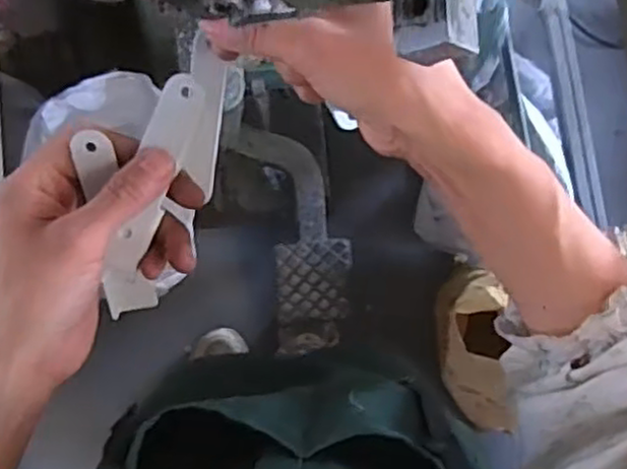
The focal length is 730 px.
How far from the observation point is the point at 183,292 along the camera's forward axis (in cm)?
135.8

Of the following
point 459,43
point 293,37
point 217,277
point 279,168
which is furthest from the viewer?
point 217,277

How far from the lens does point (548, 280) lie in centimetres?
32.3

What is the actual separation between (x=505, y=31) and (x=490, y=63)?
6.2 centimetres

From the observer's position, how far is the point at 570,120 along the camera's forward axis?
4.420 feet

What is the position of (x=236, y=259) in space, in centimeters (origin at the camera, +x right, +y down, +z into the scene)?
(-14.1, 4.6, 133.7)

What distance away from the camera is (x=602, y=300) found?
31.6 cm

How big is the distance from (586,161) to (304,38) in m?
1.16

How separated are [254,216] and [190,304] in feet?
0.71

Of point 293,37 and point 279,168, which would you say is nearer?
point 293,37

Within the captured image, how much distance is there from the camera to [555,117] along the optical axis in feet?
4.50

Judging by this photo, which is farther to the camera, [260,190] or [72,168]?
[260,190]

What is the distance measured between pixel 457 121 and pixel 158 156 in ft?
0.44

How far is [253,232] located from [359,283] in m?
0.25

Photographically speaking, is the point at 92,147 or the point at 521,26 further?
the point at 521,26

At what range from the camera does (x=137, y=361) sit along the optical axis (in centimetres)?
137.4

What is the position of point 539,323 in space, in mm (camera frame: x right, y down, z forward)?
(105, 41, 337)

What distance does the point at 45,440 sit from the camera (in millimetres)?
1313

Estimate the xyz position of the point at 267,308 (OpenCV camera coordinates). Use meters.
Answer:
(-0.085, 0.137, 1.354)

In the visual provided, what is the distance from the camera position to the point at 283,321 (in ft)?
4.23

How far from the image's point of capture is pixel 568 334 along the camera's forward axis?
12.89 inches

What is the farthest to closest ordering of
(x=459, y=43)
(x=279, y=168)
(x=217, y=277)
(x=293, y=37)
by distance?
(x=217, y=277), (x=279, y=168), (x=293, y=37), (x=459, y=43)

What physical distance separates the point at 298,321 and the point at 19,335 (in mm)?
1000
